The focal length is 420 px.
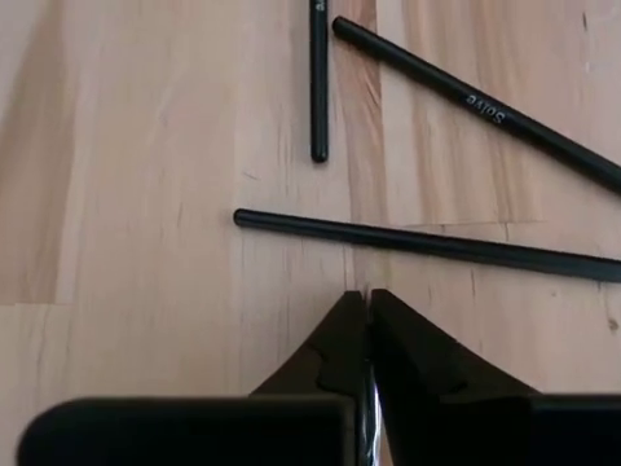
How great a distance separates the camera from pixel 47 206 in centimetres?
10.8

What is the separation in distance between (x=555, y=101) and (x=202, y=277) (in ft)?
0.319

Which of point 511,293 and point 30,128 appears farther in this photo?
point 30,128

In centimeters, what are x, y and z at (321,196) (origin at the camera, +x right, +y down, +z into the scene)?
(0.3, -0.9, 9.9)

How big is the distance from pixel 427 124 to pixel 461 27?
27 millimetres

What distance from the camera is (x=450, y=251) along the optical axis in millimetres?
92

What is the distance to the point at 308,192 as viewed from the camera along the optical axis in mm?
100

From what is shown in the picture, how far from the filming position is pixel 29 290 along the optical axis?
0.342ft

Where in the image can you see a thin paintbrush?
(368, 387)

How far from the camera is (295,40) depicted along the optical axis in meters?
0.109

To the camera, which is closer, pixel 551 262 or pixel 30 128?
pixel 551 262

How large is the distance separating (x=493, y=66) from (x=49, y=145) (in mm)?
115

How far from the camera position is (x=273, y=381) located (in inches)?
2.44

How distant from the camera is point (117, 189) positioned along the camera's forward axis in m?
0.108

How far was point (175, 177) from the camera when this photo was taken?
0.107m

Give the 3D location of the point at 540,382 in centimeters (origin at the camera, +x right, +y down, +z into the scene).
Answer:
(4.9, 3.2, 8.7)
